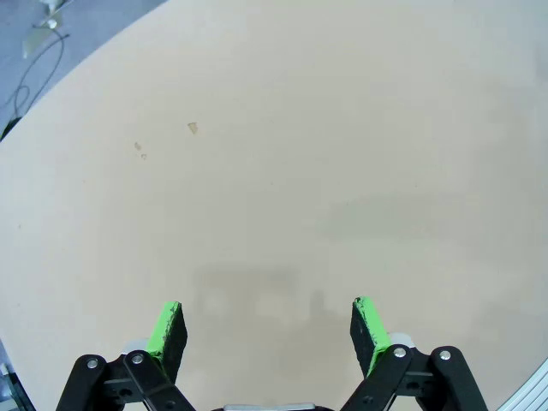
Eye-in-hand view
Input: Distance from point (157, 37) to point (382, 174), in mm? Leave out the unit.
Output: 297
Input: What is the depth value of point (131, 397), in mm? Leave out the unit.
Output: 89
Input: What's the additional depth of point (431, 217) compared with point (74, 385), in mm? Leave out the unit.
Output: 185
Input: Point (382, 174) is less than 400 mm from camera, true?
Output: Yes.
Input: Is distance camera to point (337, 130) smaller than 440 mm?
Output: Yes.
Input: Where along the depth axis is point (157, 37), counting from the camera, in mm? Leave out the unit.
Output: 302
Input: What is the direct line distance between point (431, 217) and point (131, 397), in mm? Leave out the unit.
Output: 265
